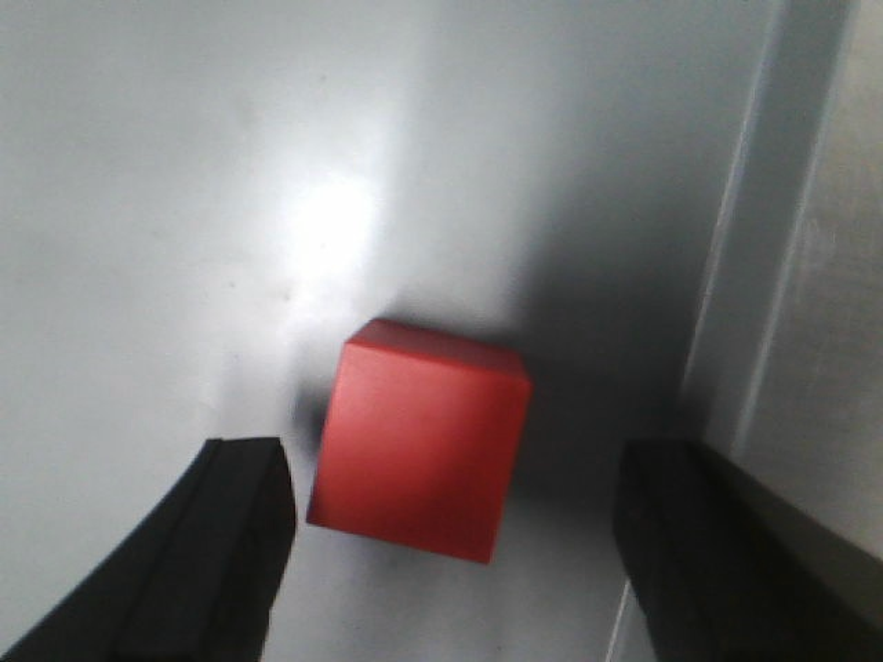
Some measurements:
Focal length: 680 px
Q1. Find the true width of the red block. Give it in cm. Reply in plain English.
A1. The estimated width of the red block is 3.5 centimeters.

